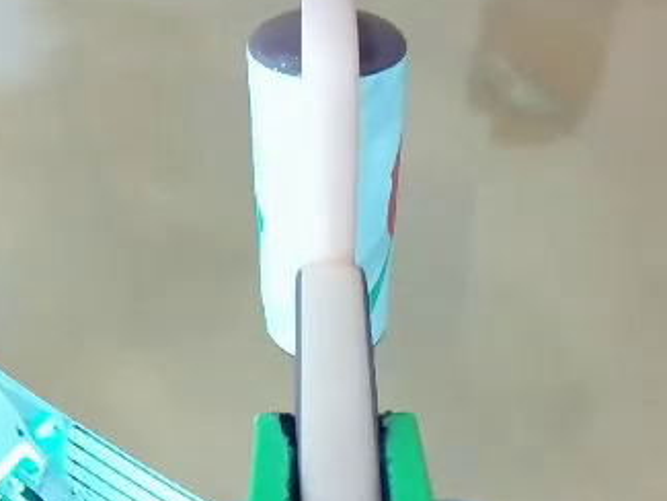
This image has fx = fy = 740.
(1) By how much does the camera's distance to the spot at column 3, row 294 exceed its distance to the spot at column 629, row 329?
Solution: 19.7 centimeters
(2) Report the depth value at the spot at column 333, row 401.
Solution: 14.3 centimeters
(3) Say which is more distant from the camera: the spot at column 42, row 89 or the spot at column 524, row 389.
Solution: the spot at column 42, row 89
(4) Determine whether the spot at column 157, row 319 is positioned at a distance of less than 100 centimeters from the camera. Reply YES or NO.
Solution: YES
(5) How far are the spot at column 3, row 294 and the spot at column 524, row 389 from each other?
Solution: 38.9 centimeters
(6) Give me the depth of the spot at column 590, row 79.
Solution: 29.7 centimeters
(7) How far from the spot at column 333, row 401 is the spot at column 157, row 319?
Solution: 34.3 centimeters
